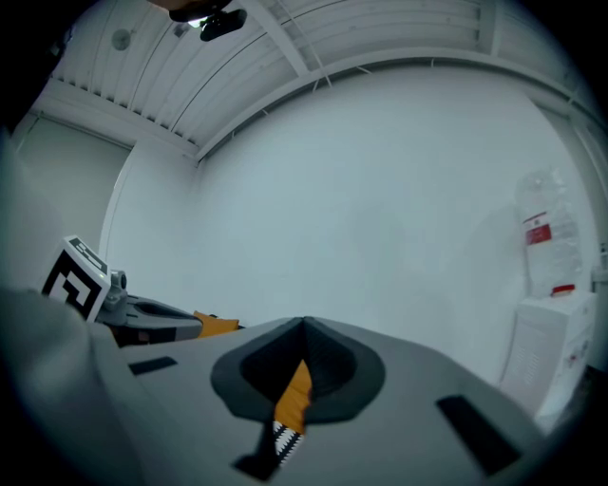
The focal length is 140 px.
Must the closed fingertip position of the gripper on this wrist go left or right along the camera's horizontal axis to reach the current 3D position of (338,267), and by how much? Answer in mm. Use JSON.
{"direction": "right", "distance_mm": 160}

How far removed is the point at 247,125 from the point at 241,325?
1963mm

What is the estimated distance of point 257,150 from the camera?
107.1 centimetres

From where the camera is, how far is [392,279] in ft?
1.72

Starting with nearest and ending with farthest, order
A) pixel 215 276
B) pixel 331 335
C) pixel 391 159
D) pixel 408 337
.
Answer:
pixel 331 335, pixel 408 337, pixel 391 159, pixel 215 276

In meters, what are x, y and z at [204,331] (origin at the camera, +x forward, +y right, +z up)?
(0.747, -0.671, -0.588)

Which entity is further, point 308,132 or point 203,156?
point 203,156

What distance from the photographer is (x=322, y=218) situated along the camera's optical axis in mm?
711

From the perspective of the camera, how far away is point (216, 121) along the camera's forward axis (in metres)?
1.24

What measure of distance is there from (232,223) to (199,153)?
1.48 metres

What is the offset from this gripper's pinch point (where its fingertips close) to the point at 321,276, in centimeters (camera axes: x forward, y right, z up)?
(55.8, 8.5, -10.3)

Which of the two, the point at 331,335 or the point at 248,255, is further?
the point at 248,255

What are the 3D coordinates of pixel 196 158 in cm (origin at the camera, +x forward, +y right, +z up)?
(155.4, -155.1, 122.4)

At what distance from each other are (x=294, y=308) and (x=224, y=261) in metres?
0.67

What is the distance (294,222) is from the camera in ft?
2.57

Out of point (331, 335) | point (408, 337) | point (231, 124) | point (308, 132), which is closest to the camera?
point (331, 335)

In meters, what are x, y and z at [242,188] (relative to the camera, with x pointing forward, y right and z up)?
(1.059, -0.506, 0.451)

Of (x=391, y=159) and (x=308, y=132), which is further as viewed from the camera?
(x=308, y=132)

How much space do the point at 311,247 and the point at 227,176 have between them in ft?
3.78

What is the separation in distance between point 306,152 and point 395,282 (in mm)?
892

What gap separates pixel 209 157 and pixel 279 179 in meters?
1.58

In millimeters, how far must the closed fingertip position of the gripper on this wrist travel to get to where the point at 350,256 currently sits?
554

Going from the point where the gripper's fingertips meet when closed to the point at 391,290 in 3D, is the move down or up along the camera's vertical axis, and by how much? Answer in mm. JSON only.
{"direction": "down", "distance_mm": 140}

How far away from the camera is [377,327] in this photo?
1.679ft

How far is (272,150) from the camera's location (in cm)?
98.5

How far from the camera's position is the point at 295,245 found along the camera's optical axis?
75.6cm

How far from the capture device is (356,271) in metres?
0.60
